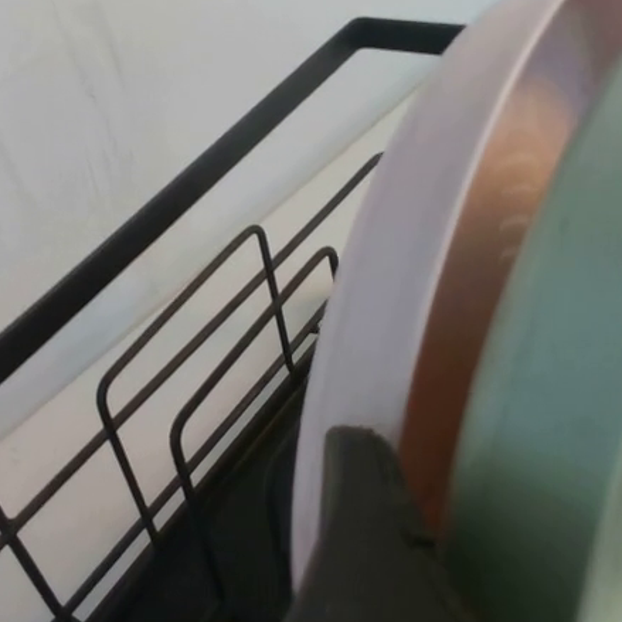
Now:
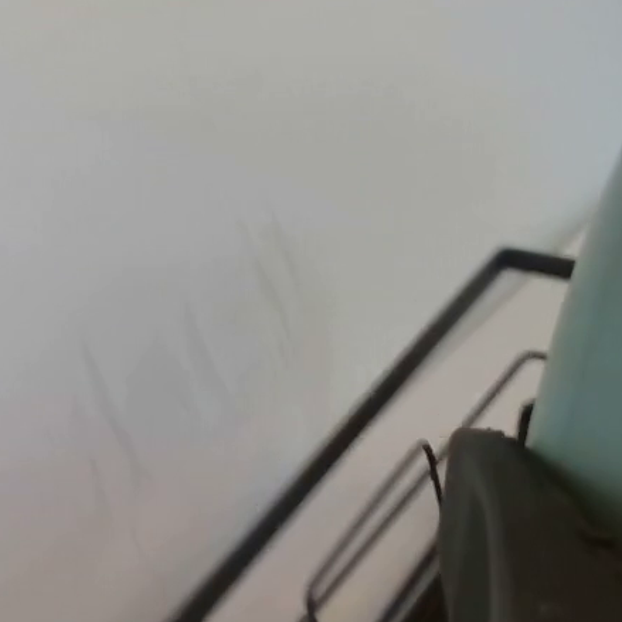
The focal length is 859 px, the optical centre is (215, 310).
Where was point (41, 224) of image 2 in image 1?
out of view
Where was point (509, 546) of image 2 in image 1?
on the gripper
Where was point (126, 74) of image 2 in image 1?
out of view
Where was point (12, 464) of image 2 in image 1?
out of view
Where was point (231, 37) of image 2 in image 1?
out of view
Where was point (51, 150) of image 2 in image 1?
out of view
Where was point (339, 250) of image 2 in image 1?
[140, 66]
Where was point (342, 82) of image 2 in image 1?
out of view
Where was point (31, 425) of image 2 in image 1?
out of view
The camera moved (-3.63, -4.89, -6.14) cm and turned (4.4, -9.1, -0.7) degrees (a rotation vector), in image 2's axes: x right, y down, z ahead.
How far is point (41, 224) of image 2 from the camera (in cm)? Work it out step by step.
In image 1: out of view, so can't triangulate
Estimated depth ≈ 36.7 cm
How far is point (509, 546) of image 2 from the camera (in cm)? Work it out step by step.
In image 1: it moves with the camera, so can't triangulate
Estimated depth ≈ 8.5 cm
